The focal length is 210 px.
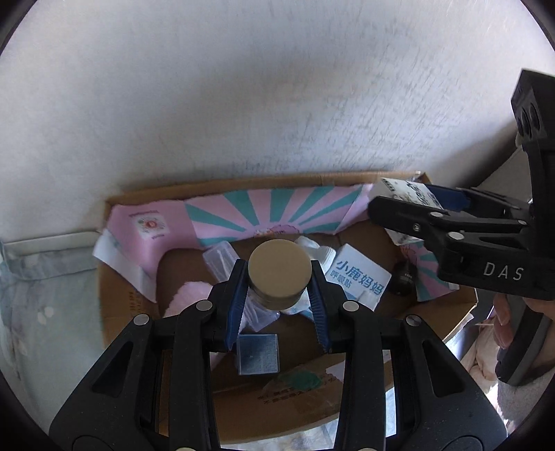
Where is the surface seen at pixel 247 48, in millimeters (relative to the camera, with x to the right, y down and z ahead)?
(-15, -87, 83)

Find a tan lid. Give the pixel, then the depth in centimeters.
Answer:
(279,269), 10.7 centimeters

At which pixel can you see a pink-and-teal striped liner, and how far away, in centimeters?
[271, 212], 19.1 centimeters

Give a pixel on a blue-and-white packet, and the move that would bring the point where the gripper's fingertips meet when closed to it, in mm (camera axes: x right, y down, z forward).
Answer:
(361,278), offset (82, 22, 60)

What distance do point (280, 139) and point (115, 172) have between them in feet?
0.423

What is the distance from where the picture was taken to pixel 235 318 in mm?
80

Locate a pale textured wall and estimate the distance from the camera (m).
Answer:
[243,87], 0.105 m

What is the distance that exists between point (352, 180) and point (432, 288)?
6.14 inches

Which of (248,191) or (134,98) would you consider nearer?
(134,98)

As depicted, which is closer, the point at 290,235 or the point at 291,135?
the point at 291,135

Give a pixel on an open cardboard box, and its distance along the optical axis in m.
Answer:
(114, 312), 0.109 m

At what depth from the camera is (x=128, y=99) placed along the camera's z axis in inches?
3.33

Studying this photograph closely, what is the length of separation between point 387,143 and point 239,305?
0.185 m

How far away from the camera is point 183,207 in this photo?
15.7cm

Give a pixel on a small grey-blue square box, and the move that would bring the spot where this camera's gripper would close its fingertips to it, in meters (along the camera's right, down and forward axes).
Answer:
[258,354], offset (-0.014, 0.077, 0.020)

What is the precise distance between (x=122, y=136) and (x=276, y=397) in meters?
0.214

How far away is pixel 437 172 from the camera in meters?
0.243

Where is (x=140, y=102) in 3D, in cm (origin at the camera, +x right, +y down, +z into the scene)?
(-7.7, -6.6, 9.0)

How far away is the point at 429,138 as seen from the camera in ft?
0.579

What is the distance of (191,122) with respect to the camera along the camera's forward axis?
0.116 metres

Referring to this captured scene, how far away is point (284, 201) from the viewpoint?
0.184 m

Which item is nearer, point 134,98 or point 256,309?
point 134,98

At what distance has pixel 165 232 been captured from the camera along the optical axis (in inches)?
6.97
